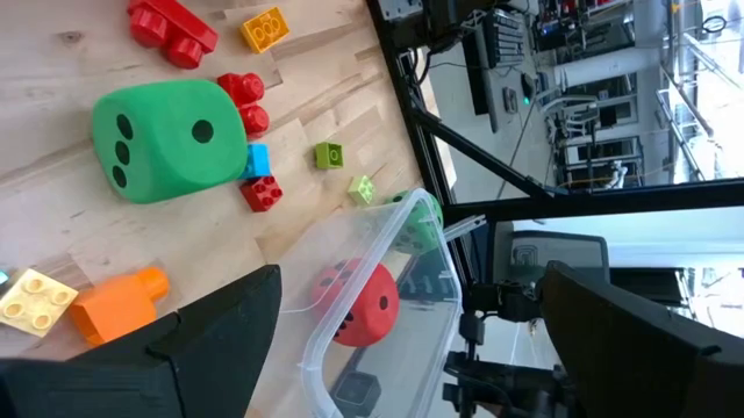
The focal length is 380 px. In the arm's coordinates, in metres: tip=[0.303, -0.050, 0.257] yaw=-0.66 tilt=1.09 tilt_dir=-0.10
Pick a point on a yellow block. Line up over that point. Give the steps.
Yellow block: at (37, 300)
Going straight down, the gripper lands at: (51, 271)
Offset right in the picture ≈ -0.011 m
Offset up in the picture ≈ -0.017 m
Picture right, in the arm's axes = (cos(yaw), sin(yaw)) = (cos(-0.66), sin(-0.66)) = (0.790, -0.613)
Picture up, in the arm's axes = (-sin(yaw), cos(yaw)) = (0.613, 0.790)
Move = offset right · picture right + offset up · picture up = -0.011 · (0.790, -0.613) + (-0.017) · (0.613, 0.790) = (-0.019, -0.007) m
Goal = tip + move = (0.303, -0.050) + (-0.019, -0.007) = (0.284, -0.057) m
Distance to move = √((-0.019)² + (-0.007)²) = 0.02025 m
Lined up before moving (within 0.02 m)? 0.02025 ≥ 0.02, so no
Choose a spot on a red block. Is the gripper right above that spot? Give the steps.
Red block: at (262, 193)
Going straight down, the gripper lands at: (51, 271)
Offset right in the picture ≈ 0.160 m
Offset up in the picture ≈ 0.077 m
Picture right, in the arm's axes = (cos(yaw), sin(yaw)) = (cos(-0.66), sin(-0.66)) = (0.790, -0.613)
Picture up, in the arm's axes = (-sin(yaw), cos(yaw)) = (0.613, 0.790)
Move = offset right · picture right + offset up · picture up = 0.160 · (0.790, -0.613) + 0.077 · (0.613, 0.790) = (0.174, -0.037) m
Goal = tip + move = (0.303, -0.050) + (0.174, -0.037) = (0.477, -0.087) m
Distance to move = √(0.174² + (-0.037)²) = 0.178 m
Lined up (within 0.02 m)? 0.178 ≥ 0.02, so no
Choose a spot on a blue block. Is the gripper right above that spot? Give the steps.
Blue block: at (257, 164)
Going straight down, the gripper lands at: (51, 271)
Offset right in the picture ≈ 0.143 m
Offset up in the picture ≈ 0.103 m
Picture right, in the arm's axes = (cos(yaw), sin(yaw)) = (cos(-0.66), sin(-0.66)) = (0.790, -0.613)
Picture up, in the arm's axes = (-sin(yaw), cos(yaw)) = (0.613, 0.790)
Move = offset right · picture right + offset up · picture up = 0.143 · (0.790, -0.613) + 0.103 · (0.613, 0.790) = (0.176, -0.006) m
Goal = tip + move = (0.303, -0.050) + (0.176, -0.006) = (0.479, -0.056) m
Distance to move = √(0.176² + (-0.006)²) = 0.176 m
Lined up (within 0.02 m)? 0.176 ≥ 0.02, so no
